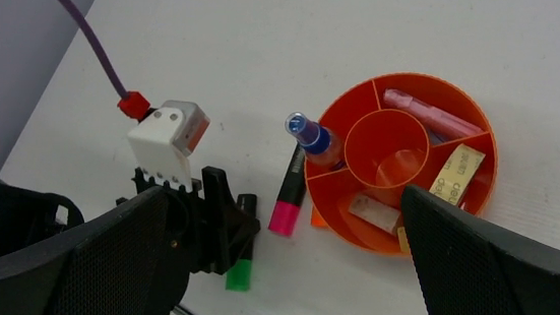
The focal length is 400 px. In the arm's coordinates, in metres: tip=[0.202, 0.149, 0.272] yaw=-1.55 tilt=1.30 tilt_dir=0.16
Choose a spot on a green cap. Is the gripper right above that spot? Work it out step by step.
Green cap: pixel (237, 280)
Spot straight below the gripper: (413, 254)
Gap right in the image ~ -0.180 m
Gap up in the image ~ -0.020 m
Image right, in the arm's axes = (cos(yaw), sin(yaw)) = (cos(-1.55), sin(-1.55)) = (0.021, -1.000)
Image up, in the arm's axes = (-sin(yaw), cos(yaw)) = (1.000, 0.021)
Move = gap right * image right + gap up * image up = -0.180 * (0.021, -1.000) + (-0.020) * (1.000, 0.021) = (-0.024, 0.180) m
Target = tip + move = (0.202, 0.149) + (-0.024, 0.180) = (0.178, 0.329) m
Distance to move = sqrt((-0.024)**2 + 0.180**2) = 0.182 m
Lined up (within 0.02 m)? 0.182 >= 0.02, so no
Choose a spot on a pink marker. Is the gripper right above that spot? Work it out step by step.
Pink marker: pixel (438, 119)
Spot straight below the gripper: (413, 254)
Gap right in the image ~ 0.045 m
Gap up in the image ~ 0.093 m
Image right, in the arm's axes = (cos(yaw), sin(yaw)) = (cos(-1.55), sin(-1.55)) = (0.021, -1.000)
Image up, in the arm's axes = (-sin(yaw), cos(yaw)) = (1.000, 0.021)
Move = gap right * image right + gap up * image up = 0.045 * (0.021, -1.000) + 0.093 * (1.000, 0.021) = (0.094, -0.043) m
Target = tip + move = (0.202, 0.149) + (0.094, -0.043) = (0.296, 0.106) m
Distance to move = sqrt(0.094**2 + (-0.043)**2) = 0.103 m
Lined up (within 0.02 m)? 0.103 >= 0.02, so no
